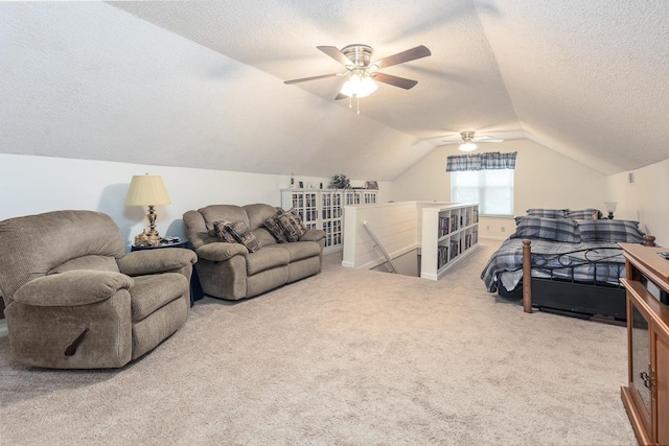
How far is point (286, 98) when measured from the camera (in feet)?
13.3

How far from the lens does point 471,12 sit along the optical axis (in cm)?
222

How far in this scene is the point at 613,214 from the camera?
5.19 meters

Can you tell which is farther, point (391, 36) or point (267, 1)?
point (391, 36)

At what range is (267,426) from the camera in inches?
64.9

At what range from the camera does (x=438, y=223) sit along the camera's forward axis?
14.9 feet

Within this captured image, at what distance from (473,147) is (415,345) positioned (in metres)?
4.47

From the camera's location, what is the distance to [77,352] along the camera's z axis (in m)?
2.10

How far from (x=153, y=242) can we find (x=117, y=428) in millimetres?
2076

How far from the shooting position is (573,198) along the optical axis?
22.9ft

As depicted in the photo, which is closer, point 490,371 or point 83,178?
point 490,371

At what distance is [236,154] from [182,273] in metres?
2.19

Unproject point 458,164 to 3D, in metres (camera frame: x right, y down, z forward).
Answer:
(2.84, -1.34, 7.93)

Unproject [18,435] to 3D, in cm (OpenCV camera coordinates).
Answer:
(-145, 98, 159)

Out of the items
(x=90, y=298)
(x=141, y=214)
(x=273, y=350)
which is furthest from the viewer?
(x=141, y=214)

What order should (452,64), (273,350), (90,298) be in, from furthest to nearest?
1. (452,64)
2. (273,350)
3. (90,298)

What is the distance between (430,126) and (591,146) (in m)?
2.31

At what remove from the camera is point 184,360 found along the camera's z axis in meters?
2.29

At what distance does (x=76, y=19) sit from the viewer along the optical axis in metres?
2.22

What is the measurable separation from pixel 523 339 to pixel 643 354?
44.9 inches

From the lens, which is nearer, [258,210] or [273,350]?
[273,350]

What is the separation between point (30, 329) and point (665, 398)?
3.12 meters

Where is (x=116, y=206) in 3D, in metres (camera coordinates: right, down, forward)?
(-2.28, -0.18, 3.62)
